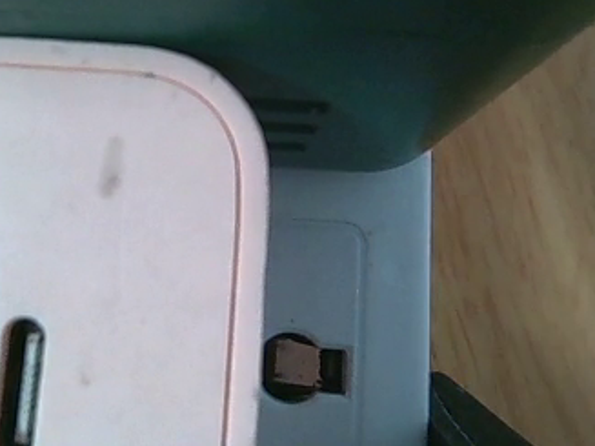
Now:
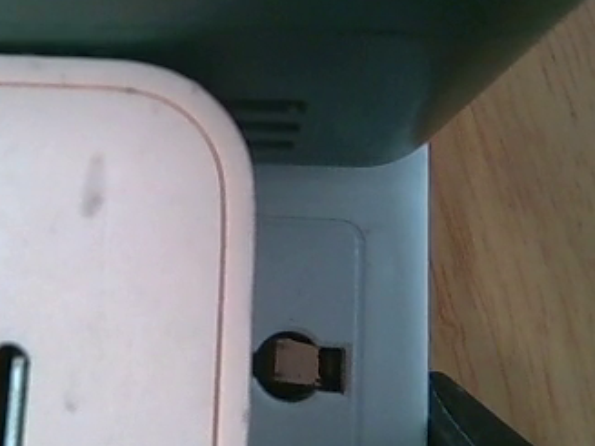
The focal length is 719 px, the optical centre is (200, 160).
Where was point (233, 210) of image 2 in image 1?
moved
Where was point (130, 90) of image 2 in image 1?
moved
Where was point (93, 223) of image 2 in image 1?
moved
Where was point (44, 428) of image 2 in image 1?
moved
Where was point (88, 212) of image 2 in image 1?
moved
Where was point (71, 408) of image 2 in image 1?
moved
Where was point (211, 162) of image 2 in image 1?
moved
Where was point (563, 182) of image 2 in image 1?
hidden
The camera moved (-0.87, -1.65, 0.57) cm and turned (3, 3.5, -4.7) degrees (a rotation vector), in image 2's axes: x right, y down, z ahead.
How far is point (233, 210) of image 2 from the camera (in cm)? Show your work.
Match in image 1: it moved, so can't triangulate
Depth by eye ≈ 4.4 cm
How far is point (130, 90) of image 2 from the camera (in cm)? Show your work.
Match in image 1: it moved, so can't triangulate
Depth by eye ≈ 4.6 cm
